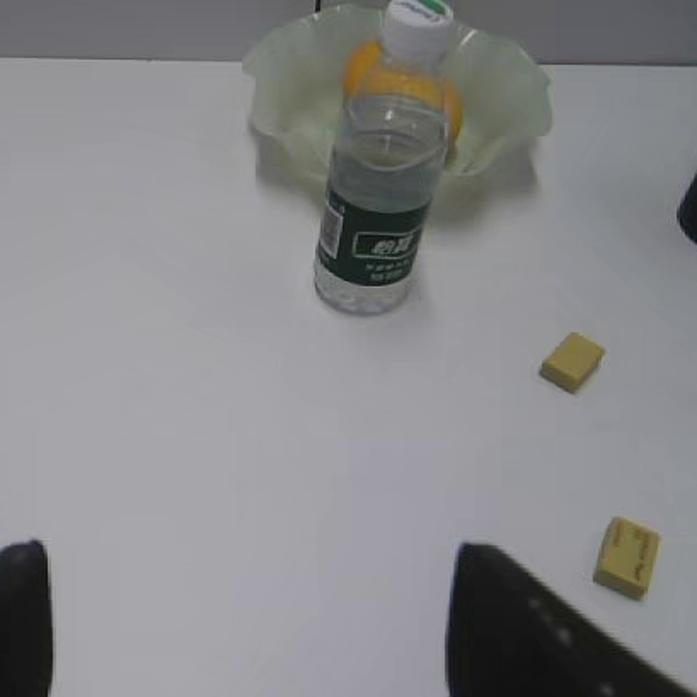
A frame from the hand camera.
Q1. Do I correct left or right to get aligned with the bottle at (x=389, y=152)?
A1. right

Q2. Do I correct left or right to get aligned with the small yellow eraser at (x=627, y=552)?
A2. right

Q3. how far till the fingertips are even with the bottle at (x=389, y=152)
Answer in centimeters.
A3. 33.3cm

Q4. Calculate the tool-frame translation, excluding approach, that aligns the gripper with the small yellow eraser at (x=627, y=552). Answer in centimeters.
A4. 17.7cm to the right and 13.8cm down

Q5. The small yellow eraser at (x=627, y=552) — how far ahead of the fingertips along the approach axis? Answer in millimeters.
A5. 229mm

